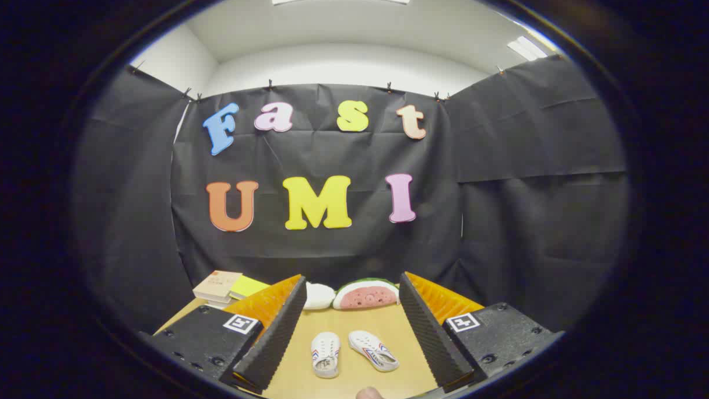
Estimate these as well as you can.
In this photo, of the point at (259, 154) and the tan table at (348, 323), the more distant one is the point at (259, 154).
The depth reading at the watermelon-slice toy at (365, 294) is 67 cm.
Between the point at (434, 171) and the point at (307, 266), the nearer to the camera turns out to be the point at (307, 266).
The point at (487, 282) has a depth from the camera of 74 cm.
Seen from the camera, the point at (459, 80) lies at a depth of 106 cm.
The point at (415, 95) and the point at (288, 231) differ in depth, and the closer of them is the point at (288, 231).
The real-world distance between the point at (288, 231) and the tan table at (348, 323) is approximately 59 cm.
